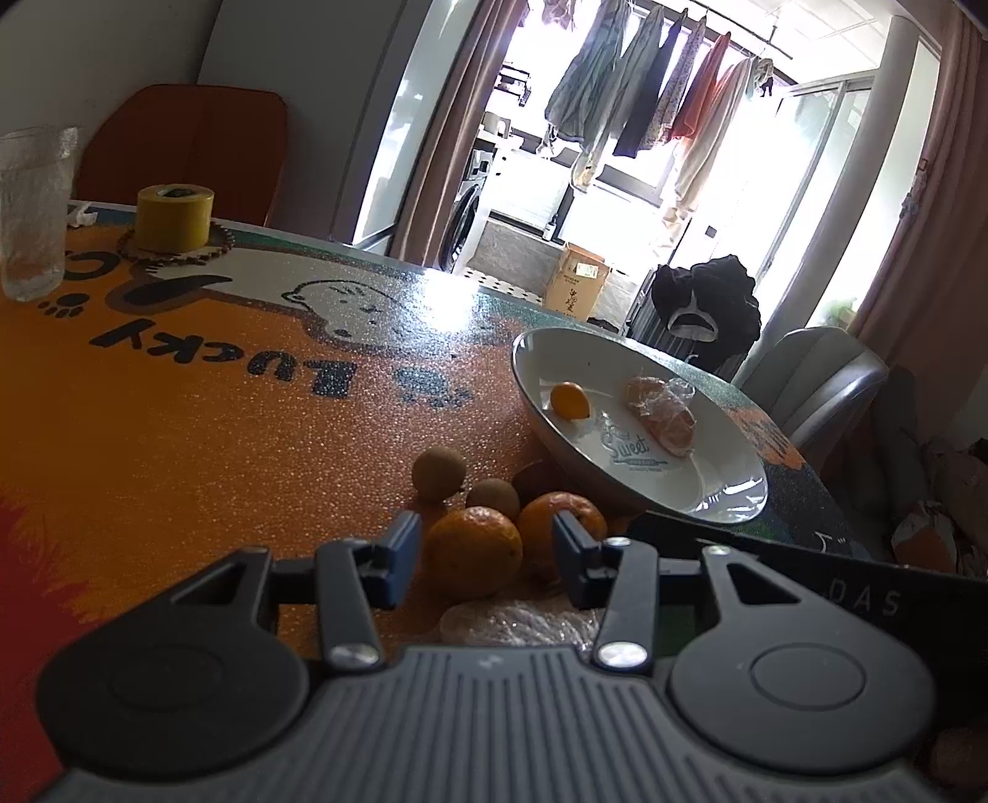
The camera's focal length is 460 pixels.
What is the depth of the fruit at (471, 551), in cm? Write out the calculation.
True size ≈ 3.4 cm
Opposite edges: (464, 508), (479, 597)
Size in the image = √((479 - 464)² + (597 - 508)²) = 90 px
Depth = focal length · true size / size in the image = 460 · 3.4 / 90 = 17.4 cm
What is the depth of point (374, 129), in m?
0.772
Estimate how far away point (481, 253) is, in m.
2.881
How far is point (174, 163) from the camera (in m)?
0.658
